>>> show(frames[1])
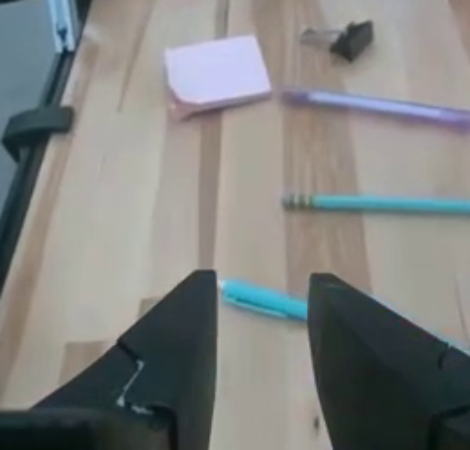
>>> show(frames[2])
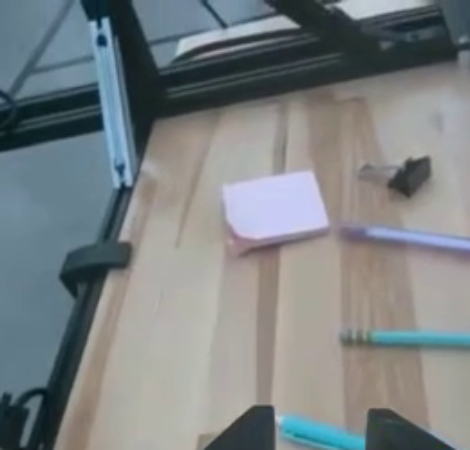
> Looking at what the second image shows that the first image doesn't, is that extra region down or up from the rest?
Up.
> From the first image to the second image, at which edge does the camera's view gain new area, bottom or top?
Top.
